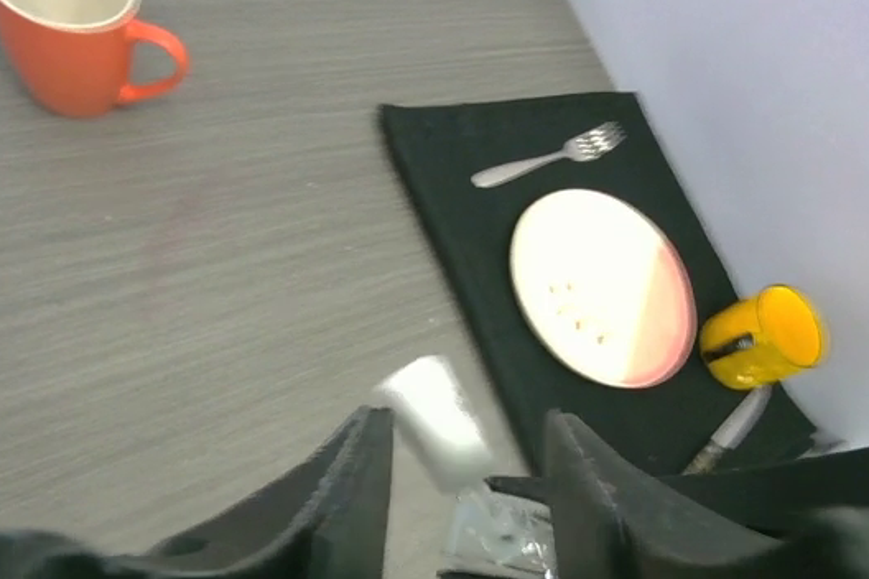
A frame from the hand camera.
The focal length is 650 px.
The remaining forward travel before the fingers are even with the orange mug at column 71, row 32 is 32 centimetres.
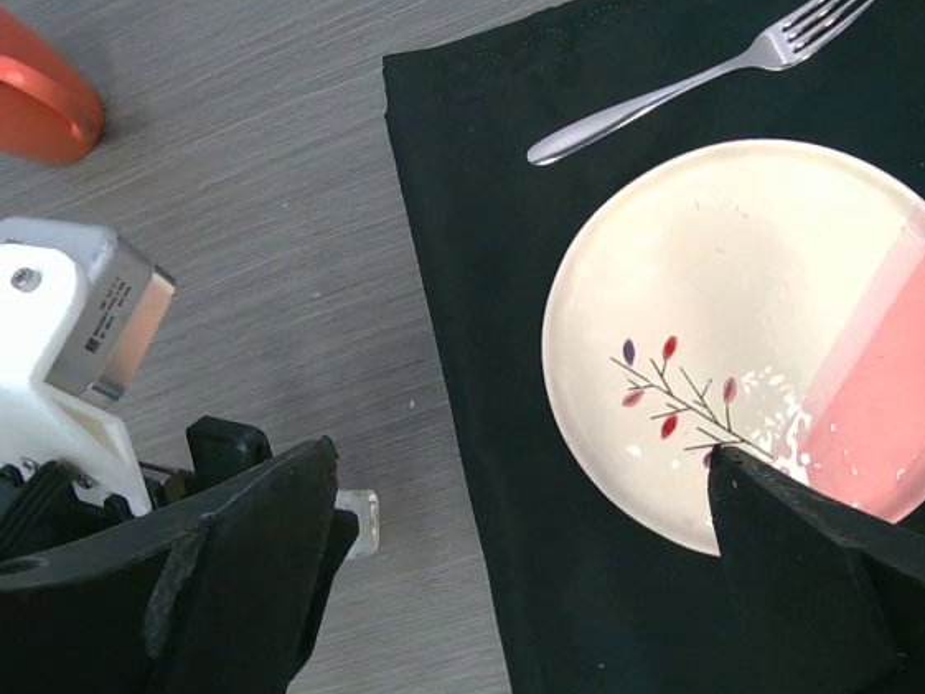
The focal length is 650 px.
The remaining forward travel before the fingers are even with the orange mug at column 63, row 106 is 27 centimetres.
